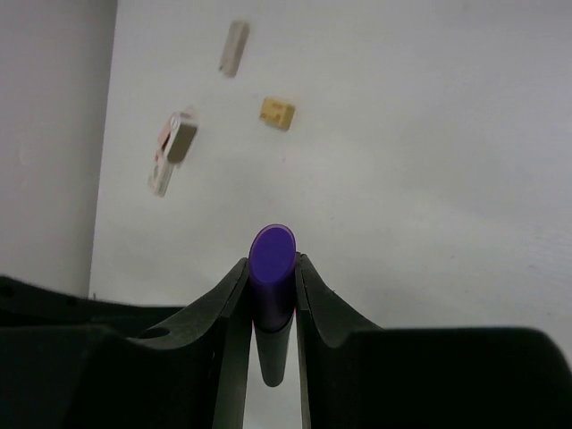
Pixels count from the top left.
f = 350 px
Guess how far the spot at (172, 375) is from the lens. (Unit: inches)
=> Estimated at 1.8 inches.
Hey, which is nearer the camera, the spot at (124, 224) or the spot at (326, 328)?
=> The closer one is the spot at (326, 328).
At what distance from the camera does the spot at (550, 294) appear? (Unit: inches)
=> Roughly 8.0 inches from the viewpoint.
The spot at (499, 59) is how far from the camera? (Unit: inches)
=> 8.6 inches from the camera.
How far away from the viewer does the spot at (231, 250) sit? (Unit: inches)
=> 15.6 inches from the camera.
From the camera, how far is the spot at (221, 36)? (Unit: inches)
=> I'd say 16.1 inches.
